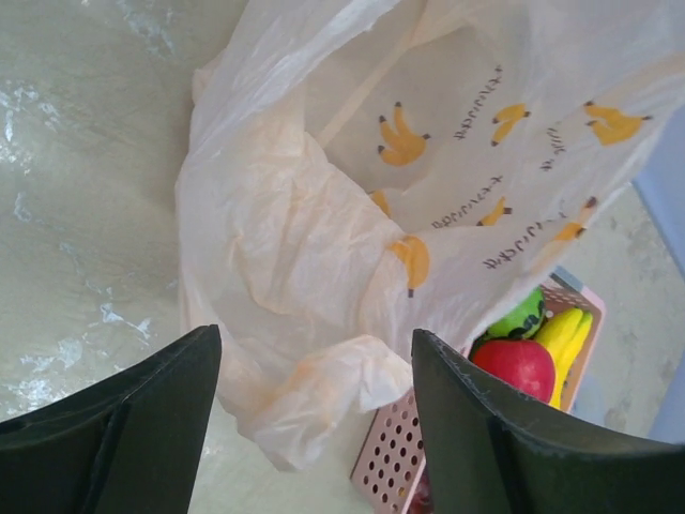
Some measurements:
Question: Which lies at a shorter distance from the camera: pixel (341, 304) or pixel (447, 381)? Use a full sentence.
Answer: Of pixel (341, 304) and pixel (447, 381), the one in front from the camera's view is pixel (447, 381).

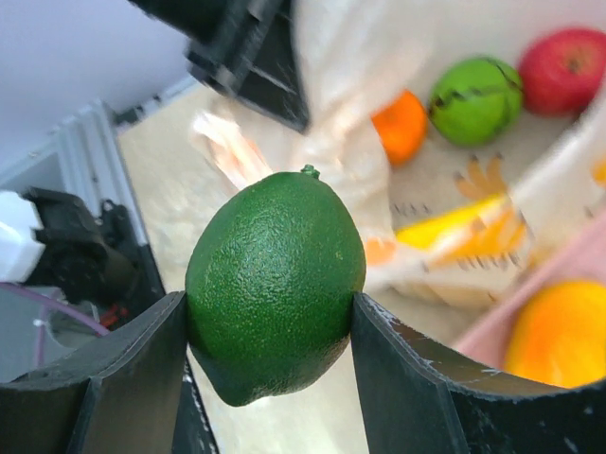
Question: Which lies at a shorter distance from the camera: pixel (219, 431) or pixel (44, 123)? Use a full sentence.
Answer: Of pixel (219, 431) and pixel (44, 123), the one in front from the camera's view is pixel (219, 431).

